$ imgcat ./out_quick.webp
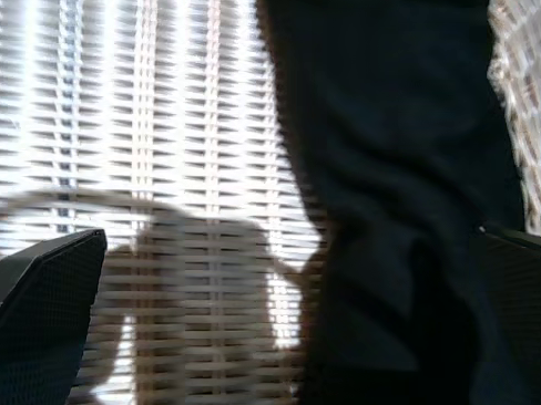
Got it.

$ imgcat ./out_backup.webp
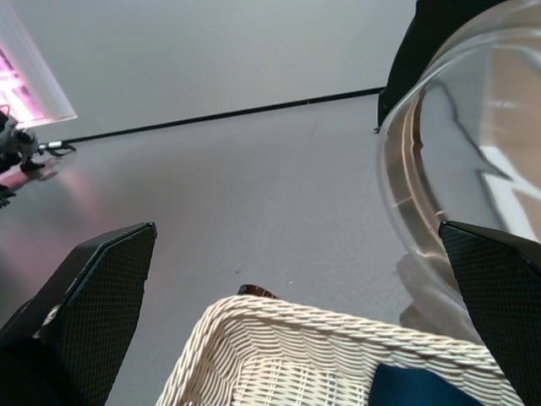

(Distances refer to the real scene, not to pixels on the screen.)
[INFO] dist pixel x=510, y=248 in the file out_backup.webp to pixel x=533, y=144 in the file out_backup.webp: 23.5 cm
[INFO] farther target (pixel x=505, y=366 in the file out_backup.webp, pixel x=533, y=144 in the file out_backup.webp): Pixel x=533, y=144 in the file out_backup.webp
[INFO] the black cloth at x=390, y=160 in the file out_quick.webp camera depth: 14.1 cm
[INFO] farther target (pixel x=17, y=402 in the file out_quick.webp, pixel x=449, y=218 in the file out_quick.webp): Pixel x=449, y=218 in the file out_quick.webp
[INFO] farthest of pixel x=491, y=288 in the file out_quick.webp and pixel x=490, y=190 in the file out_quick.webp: Pixel x=490, y=190 in the file out_quick.webp
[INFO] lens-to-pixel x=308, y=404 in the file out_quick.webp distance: 14.8 cm
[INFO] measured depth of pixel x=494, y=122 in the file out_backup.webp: 27.5 cm
